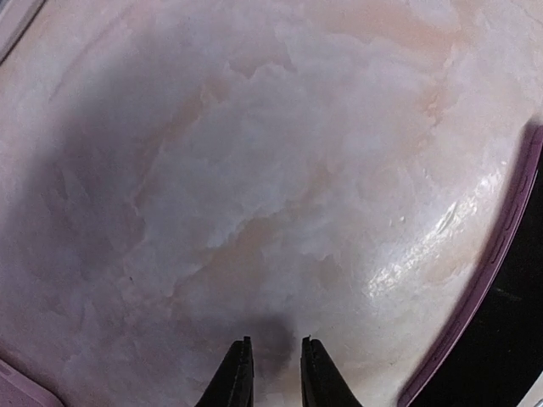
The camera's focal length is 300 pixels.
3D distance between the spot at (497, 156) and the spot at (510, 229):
30 millimetres
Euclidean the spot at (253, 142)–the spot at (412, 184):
59 millimetres
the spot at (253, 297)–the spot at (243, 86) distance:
78 millimetres
